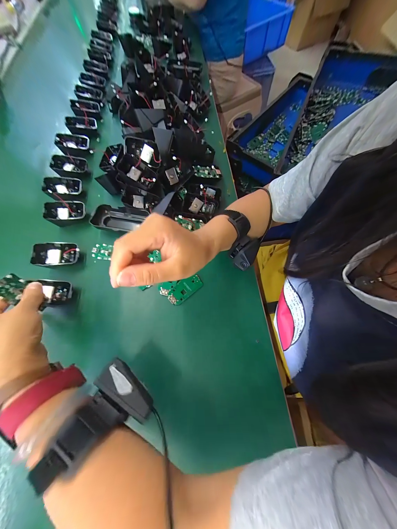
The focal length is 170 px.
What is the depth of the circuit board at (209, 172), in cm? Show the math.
Edge pixels: (193, 171), (220, 172)
True span ≈ 6.0 cm
Apparent span = √((220 - 193)² + (172 - 171)²) = 27 px
Distance = focal length × true span / apparent span = 170 × 6.0 / 27 = 37.8 cm
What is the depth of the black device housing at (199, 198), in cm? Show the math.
Edge pixels: (182, 200), (220, 200)
True span ≈ 7.7 cm
Apparent span = 220 - 182 = 38 px
Distance = focal length × true span / apparent span = 170 × 7.7 / 38 = 34.4 cm
